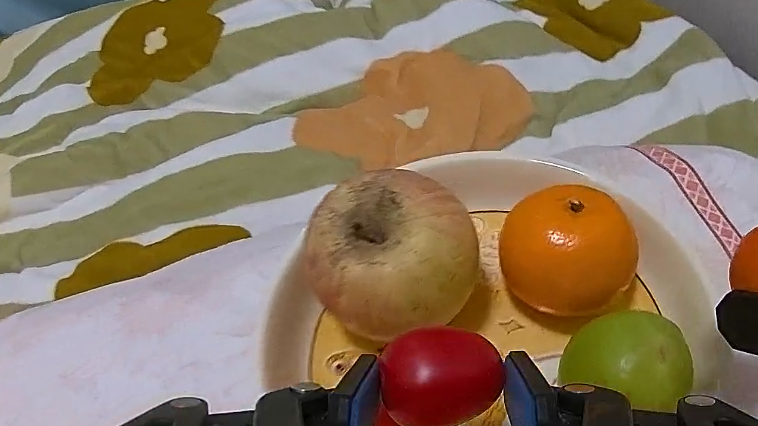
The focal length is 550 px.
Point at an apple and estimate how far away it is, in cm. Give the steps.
Location: (390, 247)
Edge pixels: (305, 277), (474, 227)
Size in the image = √((474 - 305)² + (277 - 227)²) = 176 px
Actual size ≈ 7.0 cm
Distance from the camera = focal length · actual size / size in the image = 550 · 7.0 / 176 = 21.9 cm
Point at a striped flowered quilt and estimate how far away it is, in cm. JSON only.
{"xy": [103, 144], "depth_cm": 63.7}
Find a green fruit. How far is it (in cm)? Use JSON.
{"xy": [636, 354], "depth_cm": 18.5}
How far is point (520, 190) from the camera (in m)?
0.281
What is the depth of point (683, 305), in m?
0.232
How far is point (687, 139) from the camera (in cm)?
55.5
